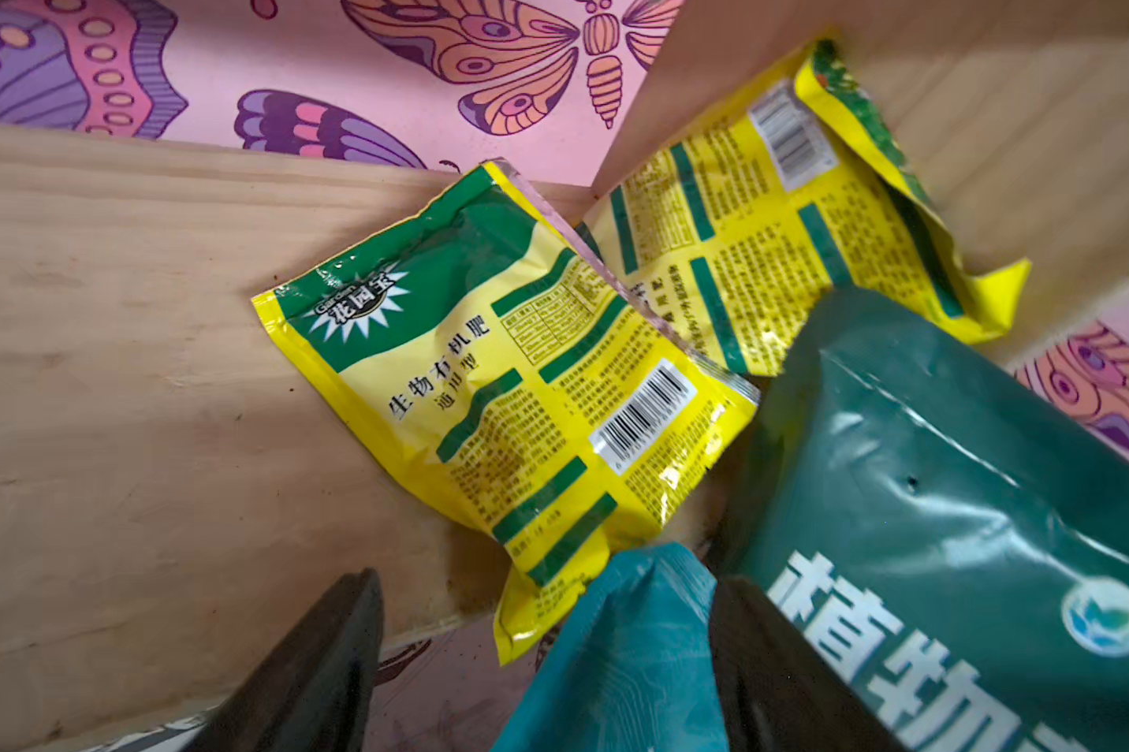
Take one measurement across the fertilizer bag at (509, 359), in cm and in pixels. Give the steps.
Actual span ≈ 13.5 cm
Edge pixels: (408, 218), (642, 542)
Span in pixels = √((642 − 408)² + (542 − 218)²) = 400 px
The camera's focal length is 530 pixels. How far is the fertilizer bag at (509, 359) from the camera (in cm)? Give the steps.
Depth = focal length × actual span / span in pixels = 530 × 13.5 / 400 = 17.9 cm
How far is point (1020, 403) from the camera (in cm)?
14.1
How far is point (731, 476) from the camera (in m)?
0.198
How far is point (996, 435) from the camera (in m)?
0.142
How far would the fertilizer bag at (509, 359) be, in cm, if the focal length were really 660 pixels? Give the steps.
Depth = focal length × actual span / span in pixels = 660 × 13.5 / 400 = 22.3 cm
